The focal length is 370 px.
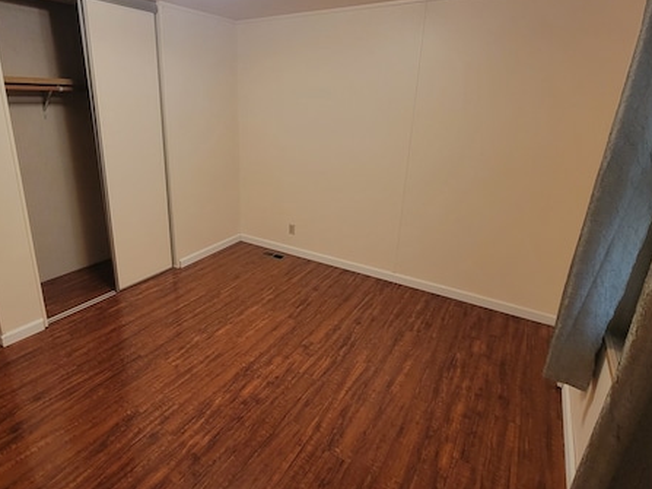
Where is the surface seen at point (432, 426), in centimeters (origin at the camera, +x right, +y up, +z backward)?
(49, -89, -202)

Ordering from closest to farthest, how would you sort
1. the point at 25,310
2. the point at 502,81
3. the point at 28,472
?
the point at 28,472, the point at 25,310, the point at 502,81

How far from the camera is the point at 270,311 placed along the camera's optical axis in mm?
2840

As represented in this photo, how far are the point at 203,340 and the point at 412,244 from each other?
1859 millimetres

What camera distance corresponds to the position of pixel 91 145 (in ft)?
9.83

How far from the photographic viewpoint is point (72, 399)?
187 centimetres

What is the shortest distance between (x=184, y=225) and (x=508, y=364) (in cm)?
272

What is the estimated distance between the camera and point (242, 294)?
3.06 m

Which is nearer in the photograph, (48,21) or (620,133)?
(620,133)

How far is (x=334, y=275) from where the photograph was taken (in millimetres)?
3523

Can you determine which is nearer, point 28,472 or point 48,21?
point 28,472

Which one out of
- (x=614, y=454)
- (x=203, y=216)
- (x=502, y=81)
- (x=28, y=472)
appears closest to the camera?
(x=614, y=454)

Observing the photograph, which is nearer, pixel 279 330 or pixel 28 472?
pixel 28 472

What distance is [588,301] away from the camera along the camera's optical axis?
1.71 meters

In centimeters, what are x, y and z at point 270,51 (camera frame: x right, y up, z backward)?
(-53, 179, -329)

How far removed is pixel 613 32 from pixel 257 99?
2608 millimetres

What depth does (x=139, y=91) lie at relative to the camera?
2617mm

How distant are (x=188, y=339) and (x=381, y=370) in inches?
48.8

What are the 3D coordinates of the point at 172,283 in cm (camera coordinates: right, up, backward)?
(-136, -34, -312)

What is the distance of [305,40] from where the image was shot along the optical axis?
3.12 meters

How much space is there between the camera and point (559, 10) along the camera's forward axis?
7.90 ft

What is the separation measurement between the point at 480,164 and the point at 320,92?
4.68 ft

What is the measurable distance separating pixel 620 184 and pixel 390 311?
5.69 ft
